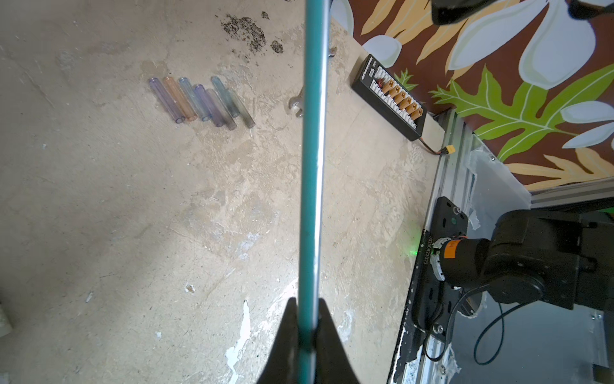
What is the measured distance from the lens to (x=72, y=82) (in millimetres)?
197

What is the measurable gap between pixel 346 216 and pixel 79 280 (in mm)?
264

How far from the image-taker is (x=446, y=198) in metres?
0.369

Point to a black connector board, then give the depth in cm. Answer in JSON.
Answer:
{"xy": [392, 93], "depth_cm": 35.5}

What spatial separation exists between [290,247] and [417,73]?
0.425m

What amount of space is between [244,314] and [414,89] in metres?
0.507

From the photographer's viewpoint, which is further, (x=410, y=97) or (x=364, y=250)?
(x=410, y=97)

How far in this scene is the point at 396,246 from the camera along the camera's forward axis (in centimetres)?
31.2

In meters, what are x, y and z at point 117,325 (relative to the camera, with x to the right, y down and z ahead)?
(-0.151, 0.102, 0.173)

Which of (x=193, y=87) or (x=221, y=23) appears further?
(x=221, y=23)

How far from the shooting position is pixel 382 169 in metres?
0.337

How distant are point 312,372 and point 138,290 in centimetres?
18.2

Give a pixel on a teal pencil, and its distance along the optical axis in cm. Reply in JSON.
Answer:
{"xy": [312, 165], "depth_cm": 6.7}

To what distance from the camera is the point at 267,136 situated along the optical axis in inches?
10.49

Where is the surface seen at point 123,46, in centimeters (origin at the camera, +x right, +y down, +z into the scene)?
(-18.8, -13.9, 22.2)

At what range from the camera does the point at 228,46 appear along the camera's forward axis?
0.273 m

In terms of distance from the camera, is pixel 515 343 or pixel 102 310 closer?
pixel 102 310

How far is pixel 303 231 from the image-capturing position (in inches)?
2.79

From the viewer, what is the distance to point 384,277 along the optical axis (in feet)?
0.957
